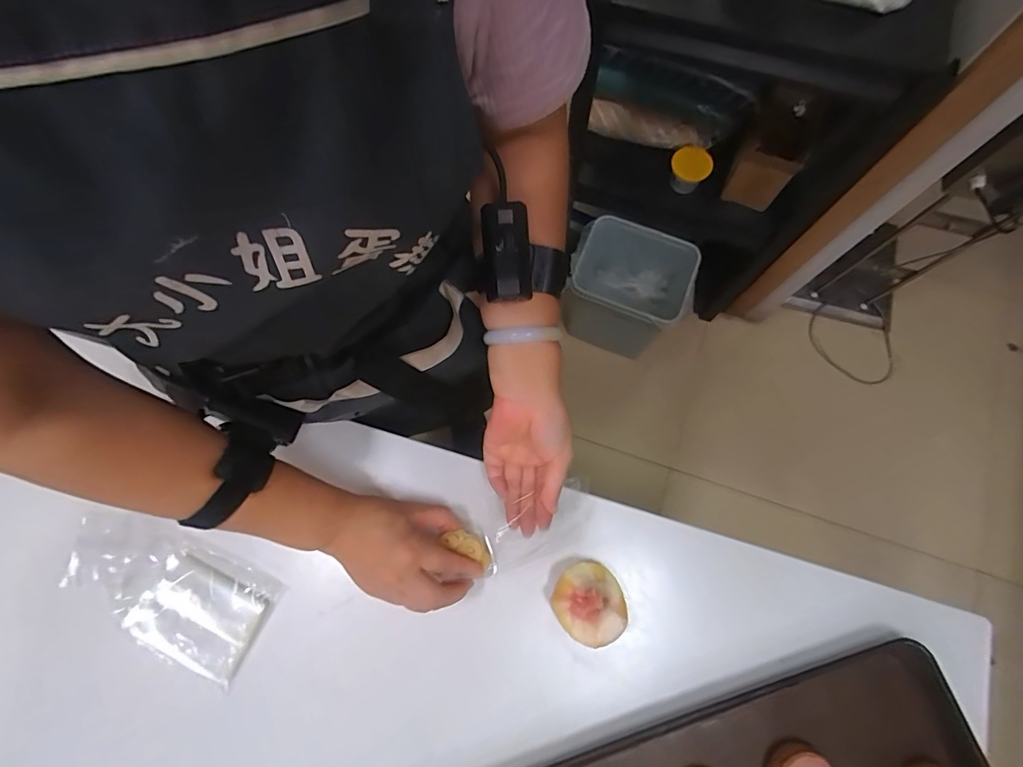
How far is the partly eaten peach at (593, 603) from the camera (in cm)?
42.5
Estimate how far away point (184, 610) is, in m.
0.435
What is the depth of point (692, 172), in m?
0.954
